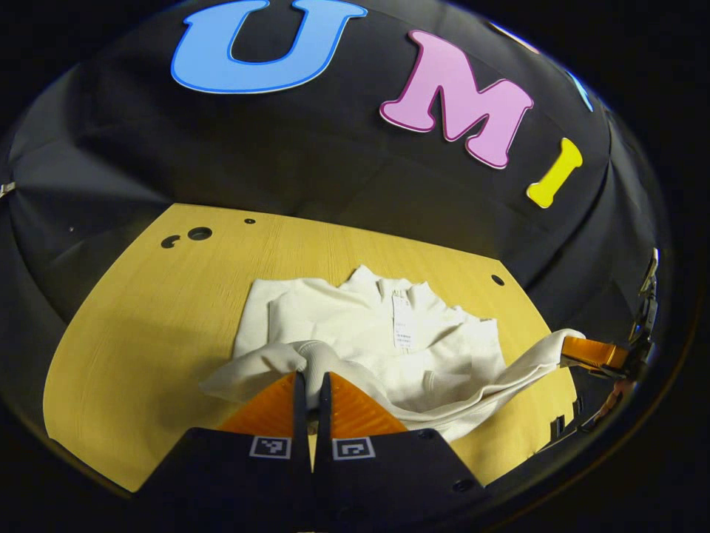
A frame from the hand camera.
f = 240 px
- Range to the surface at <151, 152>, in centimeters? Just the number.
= 28.3
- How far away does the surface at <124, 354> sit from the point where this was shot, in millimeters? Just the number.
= 171
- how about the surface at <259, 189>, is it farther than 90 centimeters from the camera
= no
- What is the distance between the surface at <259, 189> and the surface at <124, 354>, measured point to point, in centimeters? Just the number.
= 44.0
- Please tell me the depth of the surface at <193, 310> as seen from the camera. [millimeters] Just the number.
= 273
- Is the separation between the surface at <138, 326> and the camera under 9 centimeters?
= no
